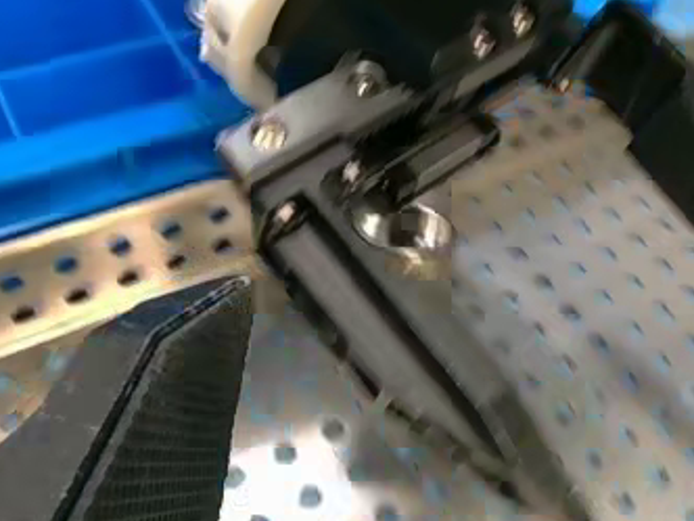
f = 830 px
Q1. What's the camera's distance to point column 609, row 337?
A1. about 265 millimeters

Q2. Point column 49, row 457 or point column 536, row 7, which one's closer?
A2. point column 49, row 457

Q3. For this photo, is point column 362, row 243 or point column 588, row 168 closer to the camera?
A3. point column 362, row 243

Q4. With point column 270, row 415 as zero, what's the depth of point column 619, row 285?
A4. about 40 millimeters

Q5. If I drew a straight line from point column 619, row 285 to point column 362, row 243, how long would it be?
A5. about 166 millimeters

